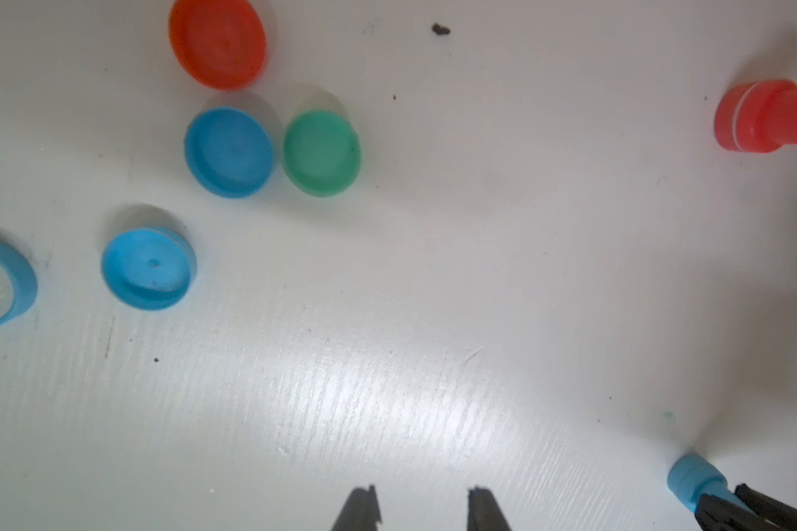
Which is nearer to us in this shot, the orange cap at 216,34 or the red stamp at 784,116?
The orange cap is in front.
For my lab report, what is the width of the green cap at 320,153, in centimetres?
About 2.6 centimetres.
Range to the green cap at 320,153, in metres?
The camera is 0.138 metres from the green cap at 320,153.
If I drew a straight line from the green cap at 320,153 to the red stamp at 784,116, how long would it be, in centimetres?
It's about 17.1 centimetres.
